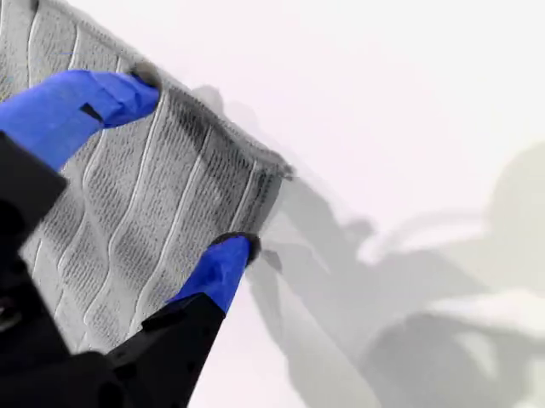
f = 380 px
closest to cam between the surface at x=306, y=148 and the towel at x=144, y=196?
the surface at x=306, y=148
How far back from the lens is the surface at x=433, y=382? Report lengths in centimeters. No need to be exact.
approximately 15cm
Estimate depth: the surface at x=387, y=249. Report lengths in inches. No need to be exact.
approximately 6in
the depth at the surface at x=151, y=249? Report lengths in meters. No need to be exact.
approximately 0.18m
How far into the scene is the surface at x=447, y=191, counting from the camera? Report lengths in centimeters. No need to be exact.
approximately 13cm
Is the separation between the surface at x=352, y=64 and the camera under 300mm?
yes
